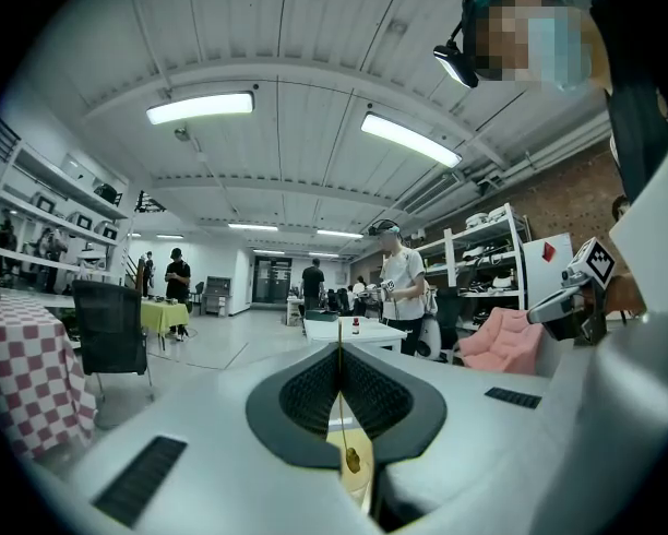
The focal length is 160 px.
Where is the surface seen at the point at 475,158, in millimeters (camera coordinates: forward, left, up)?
(1787, -2170, 1683)

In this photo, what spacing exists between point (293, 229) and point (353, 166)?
2857 mm

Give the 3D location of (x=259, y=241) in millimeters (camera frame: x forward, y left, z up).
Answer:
(5010, 2387, 816)

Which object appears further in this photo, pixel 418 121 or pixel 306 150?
pixel 306 150

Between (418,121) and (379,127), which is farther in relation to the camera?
(418,121)

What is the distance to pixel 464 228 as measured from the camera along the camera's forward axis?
264.4cm

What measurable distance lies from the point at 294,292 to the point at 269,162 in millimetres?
3854

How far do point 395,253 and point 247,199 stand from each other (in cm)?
345.9

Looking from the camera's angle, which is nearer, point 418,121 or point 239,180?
point 418,121

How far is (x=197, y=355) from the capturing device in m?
1.87

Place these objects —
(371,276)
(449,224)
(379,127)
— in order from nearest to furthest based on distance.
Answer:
(379,127)
(449,224)
(371,276)

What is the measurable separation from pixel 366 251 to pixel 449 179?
3412 millimetres

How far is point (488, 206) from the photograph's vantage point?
2.12 m

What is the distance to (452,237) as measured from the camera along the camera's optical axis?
2240 millimetres

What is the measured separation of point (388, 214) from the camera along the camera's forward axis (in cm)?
399.9

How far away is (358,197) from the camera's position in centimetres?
310.7

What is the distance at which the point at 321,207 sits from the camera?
3.84 metres

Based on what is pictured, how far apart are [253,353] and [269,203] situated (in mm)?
3125

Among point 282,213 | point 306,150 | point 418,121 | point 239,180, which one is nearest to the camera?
point 418,121

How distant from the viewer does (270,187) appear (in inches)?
105.67

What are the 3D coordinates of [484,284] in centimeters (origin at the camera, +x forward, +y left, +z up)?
(177.3, -203.2, -23.5)

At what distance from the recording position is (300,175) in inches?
103.55

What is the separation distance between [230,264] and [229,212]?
162.4 centimetres
